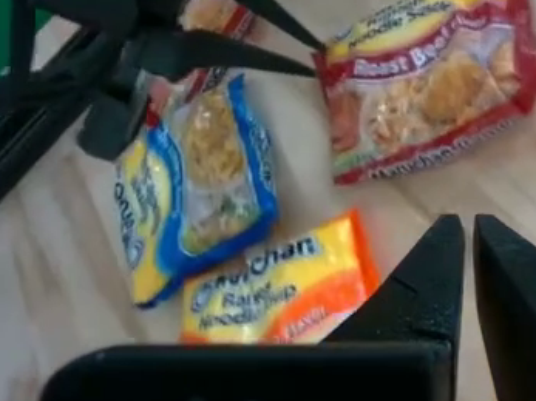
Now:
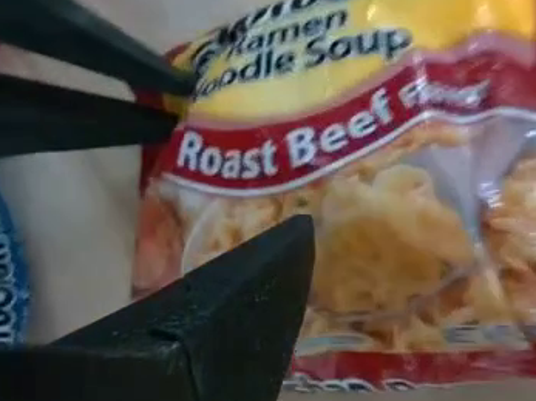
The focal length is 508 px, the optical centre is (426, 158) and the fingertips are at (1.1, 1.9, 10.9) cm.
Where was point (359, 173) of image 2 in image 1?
[441, 59]
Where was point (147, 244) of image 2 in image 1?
[338, 116]
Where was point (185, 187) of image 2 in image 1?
[360, 83]
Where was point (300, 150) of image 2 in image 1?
[417, 57]
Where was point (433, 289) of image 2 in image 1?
[471, 91]
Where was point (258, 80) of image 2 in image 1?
[388, 31]
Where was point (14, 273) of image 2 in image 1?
[271, 154]
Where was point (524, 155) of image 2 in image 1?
[503, 41]
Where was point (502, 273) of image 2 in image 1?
[495, 78]
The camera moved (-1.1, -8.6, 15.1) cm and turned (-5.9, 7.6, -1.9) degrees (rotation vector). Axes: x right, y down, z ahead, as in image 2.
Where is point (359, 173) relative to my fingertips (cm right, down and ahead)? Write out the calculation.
Match in image 1: (441, 59)
Lens distortion: small
Without the rotation = (441, 59) rotated by (5.9, -7.6, 1.9) degrees = (377, 2)
Shift in y = 2 - 173 = -171 px
Pixels from centre = 2 - 158 = -156 px
Depth = (focal length * move down - pixels from centre * move ahead) / shift = (508 * (-8.6) - (-156) * 15.1) / (-171) = (-4368.8 - (-2355.6)) / (-171) = -2013.2 / (-171) = 11.8 cm
Right of the camera = (x - centre x) * depth / focal length = (359 - 426) * 11.8 / 508 = -1.6 cm
Down from the camera = (y - centre y) * depth / focal length = (173 - 158) * 11.8 / 508 = 0.3 cm
From the fingertips = (right, down, depth) - fingertips = (-1.6, 0.3, 11.8) - (1.1, 1.9, 10.9) = (-2.7, -1.6, 0.9) cm
If I closed now, would that point be between the fingertips? maybe
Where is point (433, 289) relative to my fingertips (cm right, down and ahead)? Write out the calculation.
Match in image 1: (471, 91)
Lens distortion: small
Without the rotation = (471, 91) rotated by (5.9, -7.6, 1.9) degrees = (407, 38)
Shift in y = 38 - 289 = -251 px
Pixels from centre = 38 - 158 = -120 px
Depth = (focal length * move down - pixels from centre * move ahead) / shift = (508 * (-8.6) - (-120) * 15.1) / (-251) = (-4368.8 - (-1812)) / (-251) = -2556.8 / (-251) = 10.2 cm
Right of the camera = (x - centre x) * depth / focal length = (433 - 426) * 10.2 / 508 = 0.1 cm
Down from the camera = (y - centre y) * depth / focal length = (289 - 158) * 10.2 / 508 = 2.6 cm
From the fingertips = (right, down, depth) - fingertips = (0.1, 2.6, 10.2) - (1.1, 1.9, 10.9) = (-1.0, 0.7, -0.7) cm
If I closed now, would that point be between the fingertips? yes
